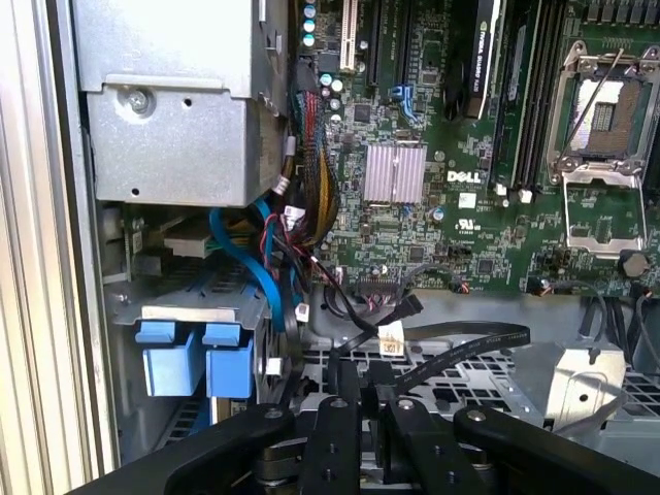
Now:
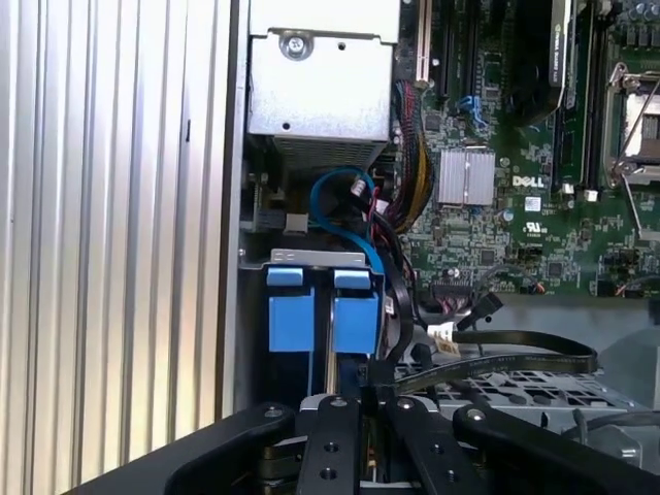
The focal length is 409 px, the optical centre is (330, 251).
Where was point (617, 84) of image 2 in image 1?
[571, 67]
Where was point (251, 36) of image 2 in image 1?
[83, 92]
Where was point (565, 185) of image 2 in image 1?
[498, 185]
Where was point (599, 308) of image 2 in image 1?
[530, 301]
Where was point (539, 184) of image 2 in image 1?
[476, 179]
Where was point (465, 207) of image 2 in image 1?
[394, 205]
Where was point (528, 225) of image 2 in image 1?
[461, 222]
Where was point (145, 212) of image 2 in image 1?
hidden
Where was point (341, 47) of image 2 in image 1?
[188, 103]
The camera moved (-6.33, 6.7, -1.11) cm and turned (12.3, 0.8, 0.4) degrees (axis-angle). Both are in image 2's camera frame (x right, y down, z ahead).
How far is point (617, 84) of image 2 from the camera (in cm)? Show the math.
Match in image 1: (571, 67)
Lens distortion: small
Without the rotation = (571, 67) rotated by (-12.3, -0.8, -0.4) degrees = (546, 164)
Parallax in y = 164 - 84 = 80 px
Pixels from centre = 164 - 251 = -87 px
Depth = (focal length · move down - pixels from centre · move ahead) / parallax = (409 · 6.7 - (-87) · (-1.11)) / 80 = (2740.3 - 96.57) / 80 = 2643.73 / 80 = 33.0 cm
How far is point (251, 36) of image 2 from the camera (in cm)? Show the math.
Match in image 1: (83, 92)
Lens distortion: small
Without the rotation = (83, 92) rotated by (-12.3, -0.8, -0.4) degrees = (89, 187)
Parallax in x = 89 - 251 = -162 px
Pixels from centre = 89 - 330 = -241 px
Depth = (focal length · move right - pixels from centre · move ahead) / parallax = (409 · (-6.33) - (-241) · (-1.11)) / (-162) = (-2588.97 - 267.51) / (-162) = -2856.48 / (-162) = 17.6 cm
